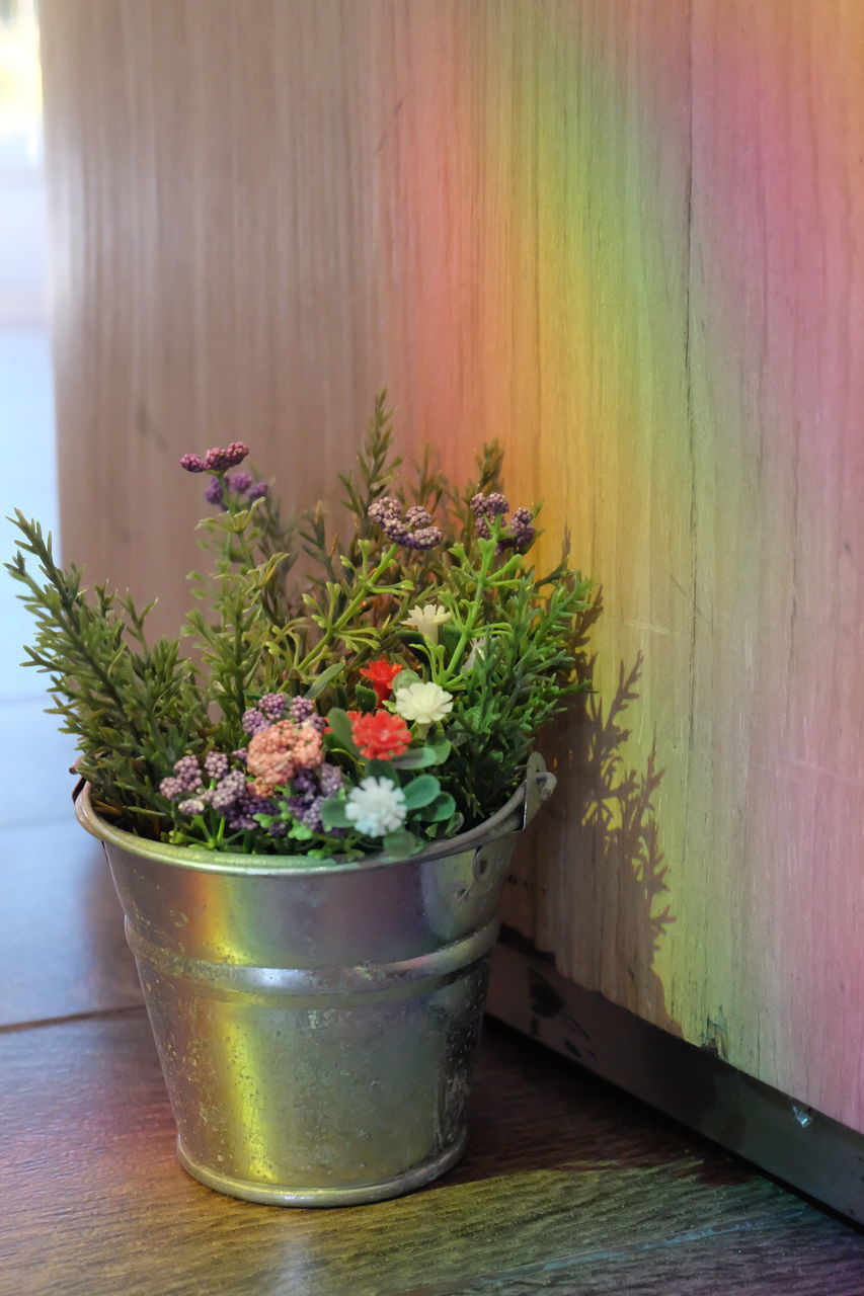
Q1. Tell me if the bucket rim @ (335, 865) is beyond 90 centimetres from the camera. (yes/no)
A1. no

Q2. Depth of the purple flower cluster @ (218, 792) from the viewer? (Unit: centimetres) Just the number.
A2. 52.7

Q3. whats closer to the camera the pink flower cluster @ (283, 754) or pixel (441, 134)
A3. pink flower cluster @ (283, 754)

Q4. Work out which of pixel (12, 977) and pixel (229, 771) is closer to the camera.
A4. pixel (229, 771)

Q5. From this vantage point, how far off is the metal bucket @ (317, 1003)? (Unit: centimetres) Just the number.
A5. 54.5

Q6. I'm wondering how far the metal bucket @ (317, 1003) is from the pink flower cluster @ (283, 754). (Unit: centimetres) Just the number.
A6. 7.3

